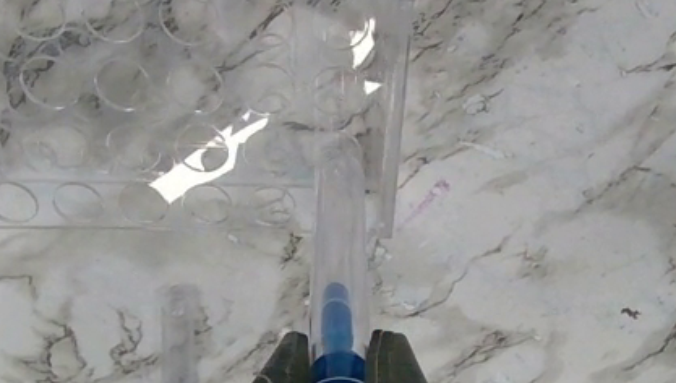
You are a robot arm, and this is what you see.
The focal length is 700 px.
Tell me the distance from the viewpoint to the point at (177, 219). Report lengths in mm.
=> ~256 mm
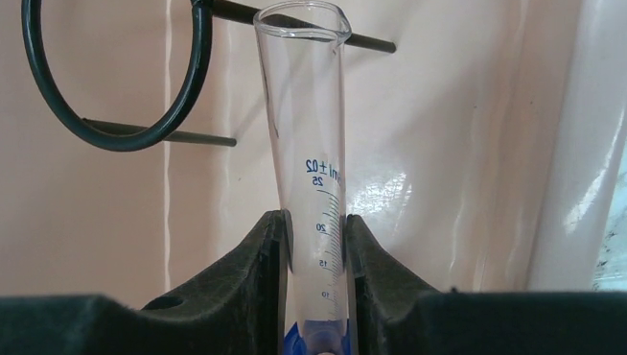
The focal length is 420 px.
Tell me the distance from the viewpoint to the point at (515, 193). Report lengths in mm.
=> ~209 mm
